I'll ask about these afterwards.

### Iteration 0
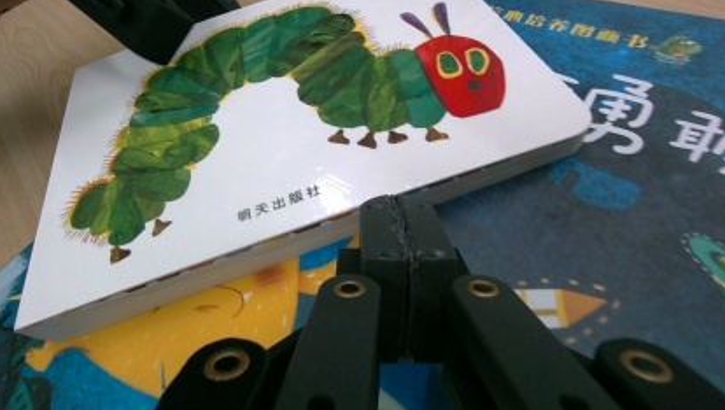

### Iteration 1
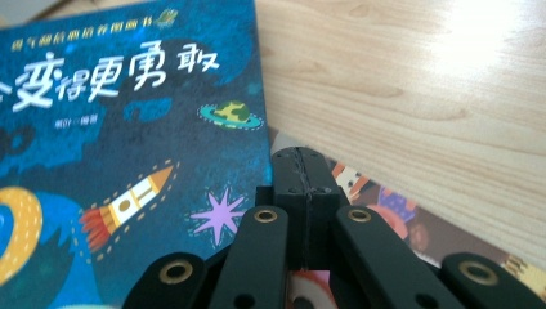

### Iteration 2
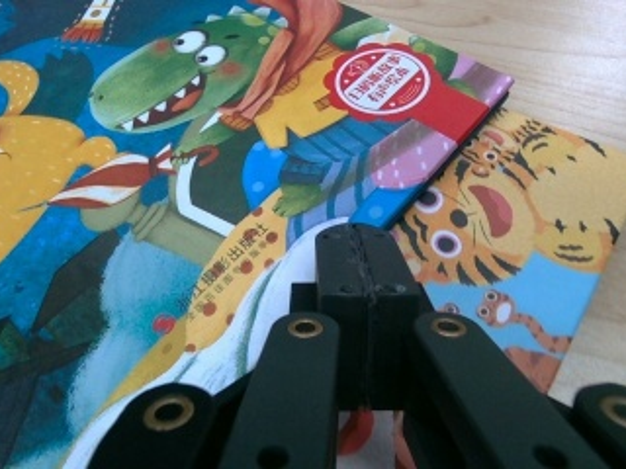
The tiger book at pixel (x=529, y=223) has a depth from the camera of 12 centimetres.
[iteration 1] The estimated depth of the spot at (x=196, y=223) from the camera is 10 centimetres.
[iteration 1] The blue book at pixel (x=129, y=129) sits 14 centimetres from the camera.
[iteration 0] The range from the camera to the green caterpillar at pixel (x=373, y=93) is 13 centimetres.
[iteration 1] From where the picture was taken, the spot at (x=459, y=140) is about 14 centimetres away.
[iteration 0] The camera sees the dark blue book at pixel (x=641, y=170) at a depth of 11 centimetres.
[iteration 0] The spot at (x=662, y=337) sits 9 centimetres from the camera.
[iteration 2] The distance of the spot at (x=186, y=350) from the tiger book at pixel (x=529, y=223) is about 10 centimetres.
